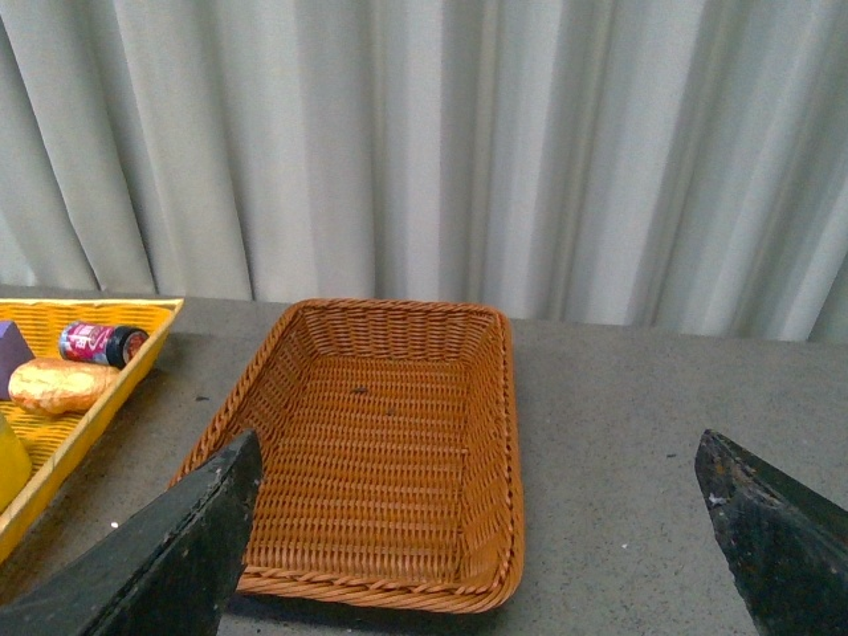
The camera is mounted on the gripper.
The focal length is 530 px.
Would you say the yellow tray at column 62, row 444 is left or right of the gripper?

left

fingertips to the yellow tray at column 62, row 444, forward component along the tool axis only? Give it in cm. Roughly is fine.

23

